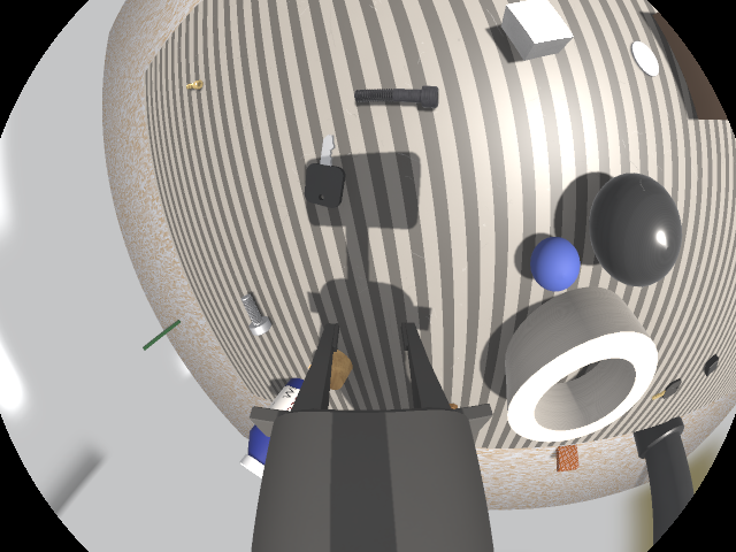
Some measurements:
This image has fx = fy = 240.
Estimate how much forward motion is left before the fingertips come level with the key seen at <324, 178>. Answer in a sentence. The gripper's remaining advance to be level with the key seen at <324, 178> is 65 millimetres.
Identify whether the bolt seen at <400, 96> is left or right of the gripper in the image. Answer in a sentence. Relative to my fingers, the bolt seen at <400, 96> is on my right.
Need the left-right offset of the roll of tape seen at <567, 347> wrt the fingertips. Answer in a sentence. The off-center distance of the roll of tape from the gripper centerline is 100 millimetres right.
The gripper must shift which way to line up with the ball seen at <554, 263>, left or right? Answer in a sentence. Compared with the jaws, the ball seen at <554, 263> is off to the right.
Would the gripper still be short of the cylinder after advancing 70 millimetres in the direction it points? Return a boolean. false
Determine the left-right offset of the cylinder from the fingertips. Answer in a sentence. The arm's lateral step to align the jaws with the cylinder is 26 millimetres left.
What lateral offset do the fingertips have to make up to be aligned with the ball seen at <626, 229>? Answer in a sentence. Measured left/right from the fingertips, the ball seen at <626, 229> sits 105 millimetres right.
